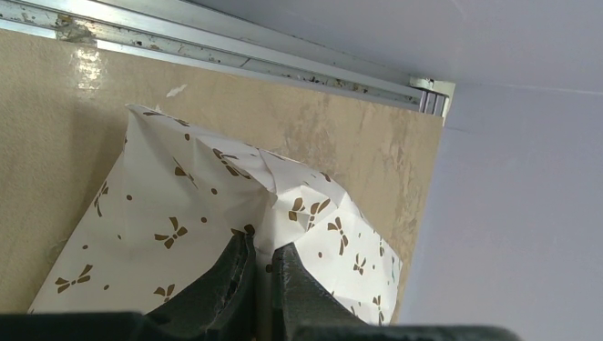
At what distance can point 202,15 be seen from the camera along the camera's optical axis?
0.272 meters

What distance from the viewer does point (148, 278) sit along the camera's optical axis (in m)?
0.172

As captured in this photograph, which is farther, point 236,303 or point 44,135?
point 44,135

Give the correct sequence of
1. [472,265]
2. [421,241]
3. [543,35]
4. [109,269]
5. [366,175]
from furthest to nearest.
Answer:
[421,241] > [472,265] > [366,175] > [543,35] > [109,269]

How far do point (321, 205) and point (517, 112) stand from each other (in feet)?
1.463

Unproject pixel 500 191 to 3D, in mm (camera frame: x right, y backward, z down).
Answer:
(261, -524, 28)

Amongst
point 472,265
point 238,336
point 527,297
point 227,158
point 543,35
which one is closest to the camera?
point 238,336

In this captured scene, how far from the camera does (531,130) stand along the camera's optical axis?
0.502 meters

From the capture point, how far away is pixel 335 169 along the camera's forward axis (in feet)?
1.237

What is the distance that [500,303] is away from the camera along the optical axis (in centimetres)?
52.1

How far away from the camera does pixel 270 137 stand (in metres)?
0.303

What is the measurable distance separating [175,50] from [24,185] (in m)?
0.123

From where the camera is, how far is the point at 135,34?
0.762ft

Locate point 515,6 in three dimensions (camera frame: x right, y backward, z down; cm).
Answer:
(11.6, -21.7, -8.9)

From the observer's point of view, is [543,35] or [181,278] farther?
[543,35]

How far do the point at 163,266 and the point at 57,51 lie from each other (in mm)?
115

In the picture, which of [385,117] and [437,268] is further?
[437,268]

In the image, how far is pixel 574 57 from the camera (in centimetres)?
32.0

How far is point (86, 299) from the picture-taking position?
18.4 cm

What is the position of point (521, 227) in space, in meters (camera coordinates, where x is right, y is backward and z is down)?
(0.280, -0.507, 0.073)

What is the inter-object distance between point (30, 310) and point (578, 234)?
54.1cm

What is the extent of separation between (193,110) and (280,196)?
129 millimetres

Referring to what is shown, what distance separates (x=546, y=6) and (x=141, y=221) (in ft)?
0.766
